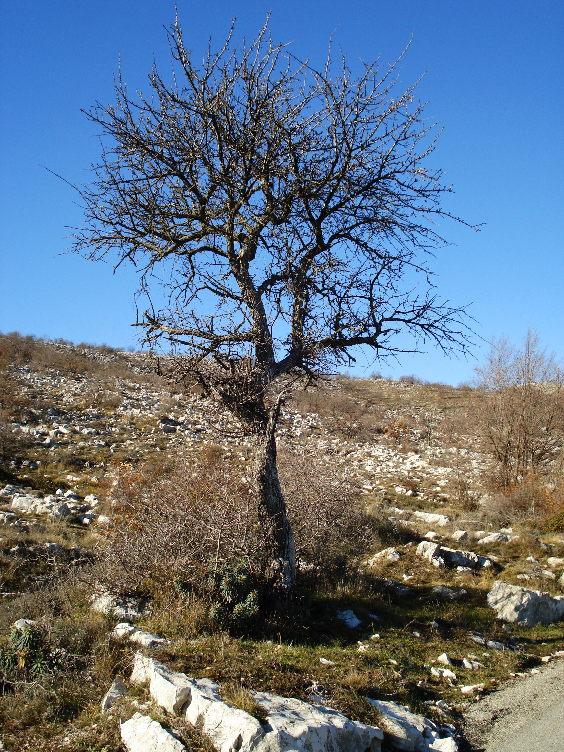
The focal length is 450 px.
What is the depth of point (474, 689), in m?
4.766
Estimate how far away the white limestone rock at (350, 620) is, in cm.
633.2
